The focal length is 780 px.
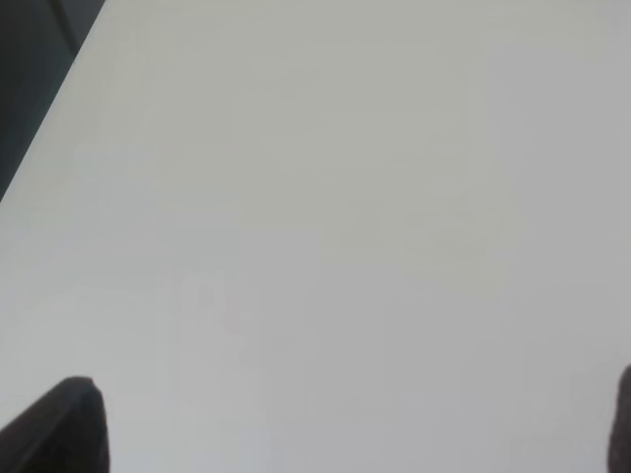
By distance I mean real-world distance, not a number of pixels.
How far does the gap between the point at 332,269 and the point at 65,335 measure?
0.494 feet

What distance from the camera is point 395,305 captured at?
1.421 feet

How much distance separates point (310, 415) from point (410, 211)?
0.468 feet

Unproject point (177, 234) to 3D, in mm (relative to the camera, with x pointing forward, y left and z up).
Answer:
(471, 82, 1)

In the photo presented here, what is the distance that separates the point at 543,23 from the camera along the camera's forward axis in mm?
574

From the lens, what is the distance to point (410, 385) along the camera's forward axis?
404mm

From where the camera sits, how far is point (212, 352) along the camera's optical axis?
0.421m

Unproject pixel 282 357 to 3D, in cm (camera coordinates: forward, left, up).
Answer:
(41.7, 1.7, -6.4)

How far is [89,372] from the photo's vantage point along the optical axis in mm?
417

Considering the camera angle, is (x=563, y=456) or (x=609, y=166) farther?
(x=609, y=166)

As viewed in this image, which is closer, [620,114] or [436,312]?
[436,312]

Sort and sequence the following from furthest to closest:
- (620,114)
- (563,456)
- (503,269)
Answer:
(620,114) > (503,269) > (563,456)

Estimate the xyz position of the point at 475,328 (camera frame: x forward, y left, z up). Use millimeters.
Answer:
(422, -85, -49)

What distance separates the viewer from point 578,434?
0.385 metres

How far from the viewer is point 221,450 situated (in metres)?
0.388

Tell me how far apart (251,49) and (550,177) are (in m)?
0.234

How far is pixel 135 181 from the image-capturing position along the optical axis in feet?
1.636

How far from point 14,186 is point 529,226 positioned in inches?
12.54

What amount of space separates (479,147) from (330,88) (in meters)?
0.113

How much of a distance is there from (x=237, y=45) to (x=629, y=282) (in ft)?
1.036

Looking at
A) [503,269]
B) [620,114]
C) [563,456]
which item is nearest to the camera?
[563,456]

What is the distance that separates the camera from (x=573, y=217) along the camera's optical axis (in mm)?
464

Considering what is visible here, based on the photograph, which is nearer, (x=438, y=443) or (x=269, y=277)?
(x=438, y=443)
